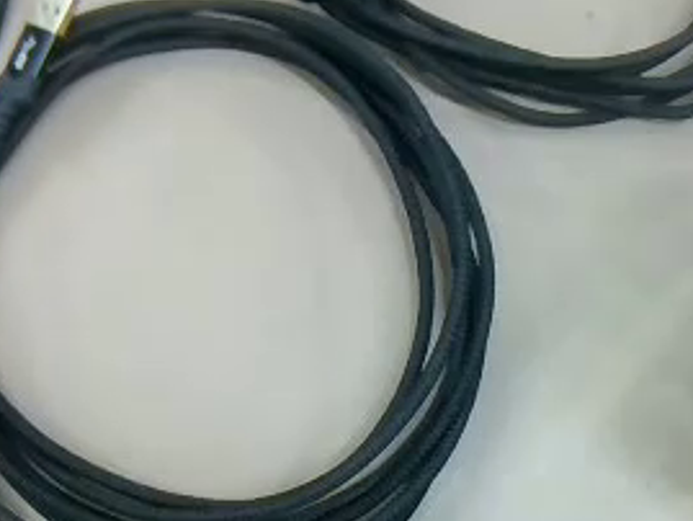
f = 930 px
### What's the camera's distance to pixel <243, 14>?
approximately 277 millimeters

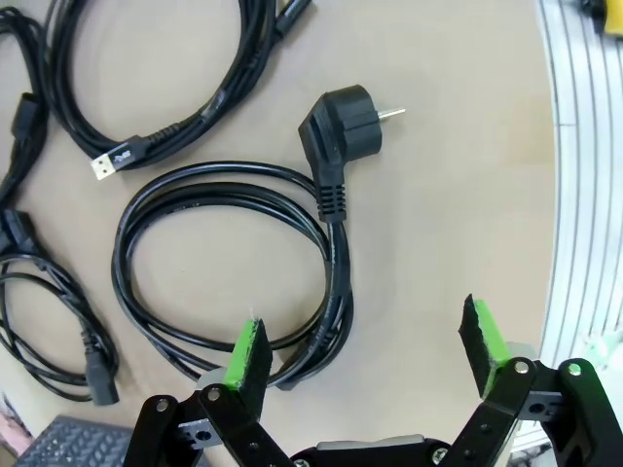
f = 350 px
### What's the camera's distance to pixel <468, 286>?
approximately 218 millimeters

